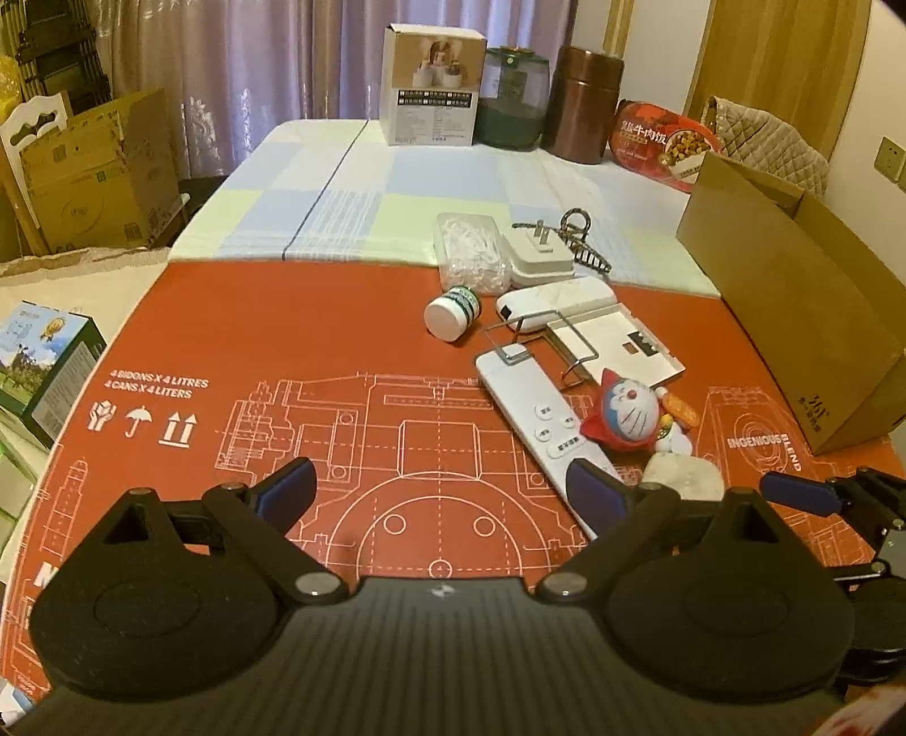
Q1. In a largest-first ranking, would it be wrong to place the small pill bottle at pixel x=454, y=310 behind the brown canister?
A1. no

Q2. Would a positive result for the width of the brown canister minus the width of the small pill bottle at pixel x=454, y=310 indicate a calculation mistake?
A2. no

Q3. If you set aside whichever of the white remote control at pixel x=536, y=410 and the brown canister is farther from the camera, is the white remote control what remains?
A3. yes

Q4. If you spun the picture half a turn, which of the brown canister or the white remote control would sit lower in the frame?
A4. the brown canister

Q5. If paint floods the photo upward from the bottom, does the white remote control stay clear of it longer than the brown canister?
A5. no

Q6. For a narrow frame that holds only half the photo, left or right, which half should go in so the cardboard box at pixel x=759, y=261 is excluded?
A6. left

